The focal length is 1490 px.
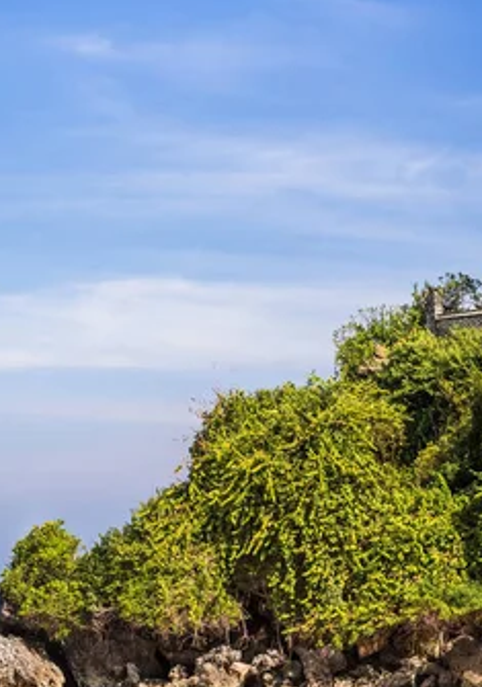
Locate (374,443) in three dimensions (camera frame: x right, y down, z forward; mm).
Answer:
(4160, 3137, 46528)

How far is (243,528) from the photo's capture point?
43.7 metres

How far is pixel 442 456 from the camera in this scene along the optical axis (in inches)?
1804

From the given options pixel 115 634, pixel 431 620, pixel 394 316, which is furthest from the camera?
pixel 394 316

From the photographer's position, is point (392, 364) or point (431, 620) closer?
point (431, 620)

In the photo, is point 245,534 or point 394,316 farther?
point 394,316

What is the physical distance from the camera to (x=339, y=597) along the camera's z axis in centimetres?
3994

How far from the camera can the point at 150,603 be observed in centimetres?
4270

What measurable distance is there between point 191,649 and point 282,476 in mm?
5626

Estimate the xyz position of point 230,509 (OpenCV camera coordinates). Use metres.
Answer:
(-0.30, 4.92, 44.18)

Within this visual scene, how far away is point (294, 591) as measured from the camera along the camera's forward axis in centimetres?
4104

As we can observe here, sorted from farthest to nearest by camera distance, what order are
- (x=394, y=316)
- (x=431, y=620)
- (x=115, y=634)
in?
(x=394, y=316) → (x=115, y=634) → (x=431, y=620)

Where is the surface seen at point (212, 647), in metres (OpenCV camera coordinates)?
(-0.83, 8.75, 43.12)

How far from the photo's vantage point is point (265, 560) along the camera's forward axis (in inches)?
1683

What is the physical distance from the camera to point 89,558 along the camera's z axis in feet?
153

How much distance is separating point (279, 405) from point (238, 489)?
16.6 feet

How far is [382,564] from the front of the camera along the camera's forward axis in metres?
40.4

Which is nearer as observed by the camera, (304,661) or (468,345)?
(304,661)

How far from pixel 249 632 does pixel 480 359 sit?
39.1 ft

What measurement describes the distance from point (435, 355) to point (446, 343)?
2.03m

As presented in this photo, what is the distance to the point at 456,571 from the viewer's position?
4031 centimetres

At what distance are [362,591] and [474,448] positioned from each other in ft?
24.2

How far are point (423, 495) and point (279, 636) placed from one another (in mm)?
5745
